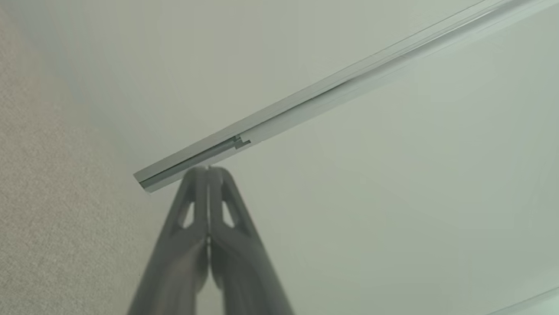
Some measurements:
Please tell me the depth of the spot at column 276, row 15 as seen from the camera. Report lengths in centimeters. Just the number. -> 69.4
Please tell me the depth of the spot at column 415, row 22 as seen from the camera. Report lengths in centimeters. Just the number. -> 78.2
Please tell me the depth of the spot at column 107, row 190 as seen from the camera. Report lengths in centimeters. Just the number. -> 36.5
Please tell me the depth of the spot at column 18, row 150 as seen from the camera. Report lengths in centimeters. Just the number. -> 25.1
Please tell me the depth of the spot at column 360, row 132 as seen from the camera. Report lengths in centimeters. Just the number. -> 88.4
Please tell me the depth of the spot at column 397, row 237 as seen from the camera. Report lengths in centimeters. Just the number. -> 108.1
